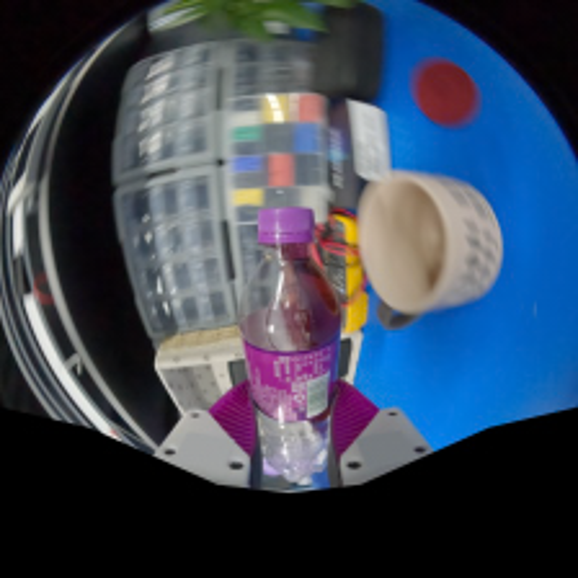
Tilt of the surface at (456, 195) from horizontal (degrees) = 86
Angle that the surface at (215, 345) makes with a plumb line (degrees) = 0
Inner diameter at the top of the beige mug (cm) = 9
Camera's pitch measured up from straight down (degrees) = 77
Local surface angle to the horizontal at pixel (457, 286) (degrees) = 84
